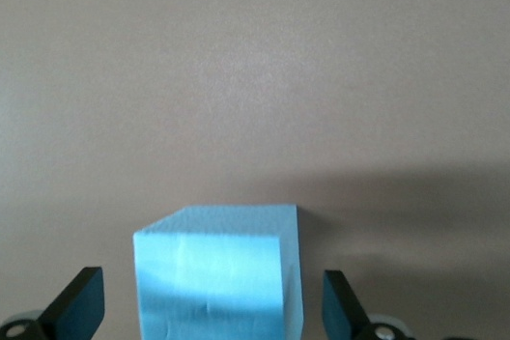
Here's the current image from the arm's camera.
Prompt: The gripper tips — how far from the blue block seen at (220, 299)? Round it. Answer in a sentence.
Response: Distance from the claw tips to the blue block seen at (220, 299) is estimated at 4 centimetres.

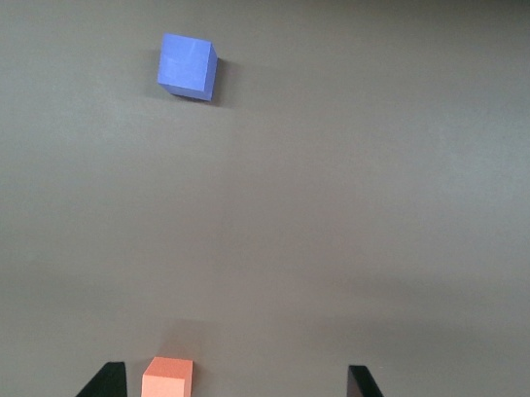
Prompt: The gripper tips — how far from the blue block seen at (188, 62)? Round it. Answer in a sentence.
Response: Distance from the claw tips to the blue block seen at (188, 62) is estimated at 41 centimetres.

